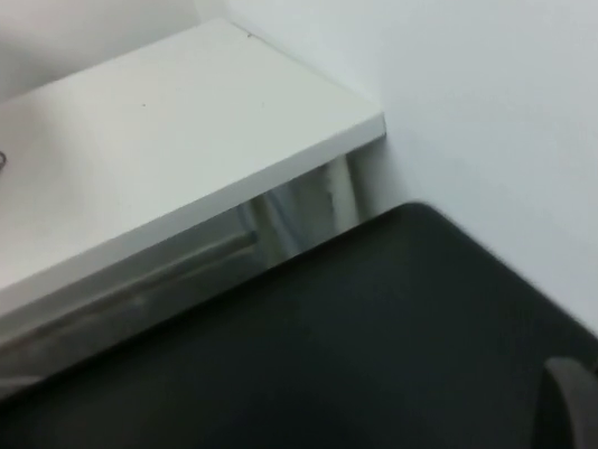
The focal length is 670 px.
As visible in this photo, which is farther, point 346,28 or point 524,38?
point 346,28

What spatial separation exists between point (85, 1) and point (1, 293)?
0.683 meters

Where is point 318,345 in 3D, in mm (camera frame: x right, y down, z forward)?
(19, 119, 667)

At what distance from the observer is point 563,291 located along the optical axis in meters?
0.618

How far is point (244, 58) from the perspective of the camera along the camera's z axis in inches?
43.54

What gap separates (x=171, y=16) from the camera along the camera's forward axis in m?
1.299

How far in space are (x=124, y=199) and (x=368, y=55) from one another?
34.2cm

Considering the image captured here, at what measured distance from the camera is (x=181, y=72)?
111.6cm

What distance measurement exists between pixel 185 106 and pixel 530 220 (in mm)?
576

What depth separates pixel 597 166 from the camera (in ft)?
1.645

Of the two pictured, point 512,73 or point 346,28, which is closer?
point 512,73

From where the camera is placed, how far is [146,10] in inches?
50.17

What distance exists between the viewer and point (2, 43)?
1.201 m

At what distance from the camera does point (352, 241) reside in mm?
786

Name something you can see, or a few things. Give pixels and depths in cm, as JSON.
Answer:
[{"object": "white shelf", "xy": [164, 157], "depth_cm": 90.0}]

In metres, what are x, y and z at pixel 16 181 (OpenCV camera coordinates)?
(-0.381, -0.058, 0.925)

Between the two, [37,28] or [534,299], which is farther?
[37,28]

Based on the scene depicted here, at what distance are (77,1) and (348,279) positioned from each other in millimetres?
803
